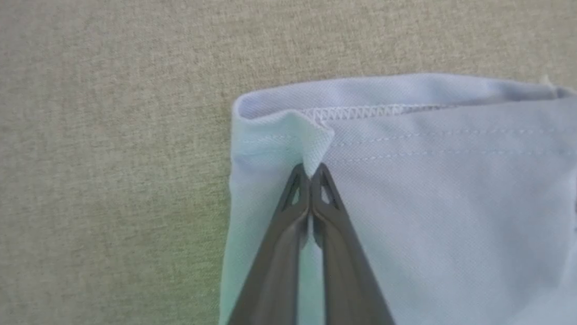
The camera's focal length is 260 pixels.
Operator: Find the depth of the point at (55,179). Roughly is fine. Say it as you would aloud.
Robot: eleven centimetres
Operator: What's the distance between the point at (217,111) and the point at (456,202)? Roughly is fine. Say it as you would aloud.
Robot: eleven centimetres
Operator: From where this photo was taken, how far away is the point at (160,313)? Roughly is fine. Say it as you would aloud.
Robot: eleven centimetres
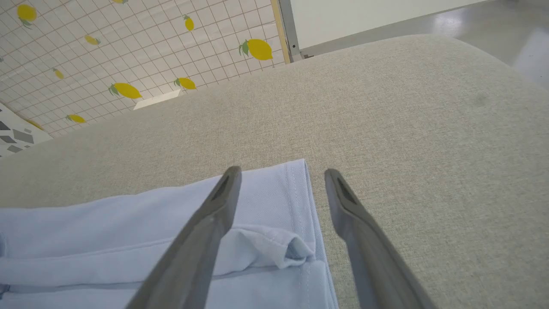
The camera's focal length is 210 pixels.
Operator: Find the depth of the garment seen at (150,240). Roughly is fine. Say it as you would aloud.
Robot: eighteen centimetres
Operator: What's the distance between the garment seen at (150,240) and the point at (468,162)? Roughly is fine. Say it as you would aloud.
Robot: twenty-eight centimetres
Operator: From where this photo was taken, how far away is the point at (211,211)? Roughly is fine. Say it as you would aloud.
Robot: eight centimetres
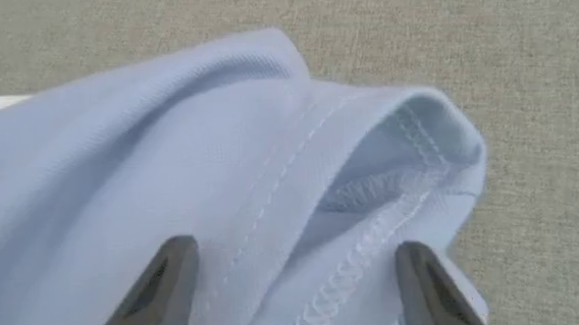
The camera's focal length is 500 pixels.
Operator: Find the depth of the point at (133,131). Roughly is fine. Say it as you would aloud.
Robot: fifteen centimetres
Operator: What's the distance between the point at (557,320) and the stitched hem seen at (339,278)? Roughly is fine. Say it as you would aloud.
Robot: eight centimetres
Operator: From where this photo was taken, how far away is the stitched hem seen at (339,278)? Roughly is fine. Say it as you would aloud.
Robot: eleven centimetres
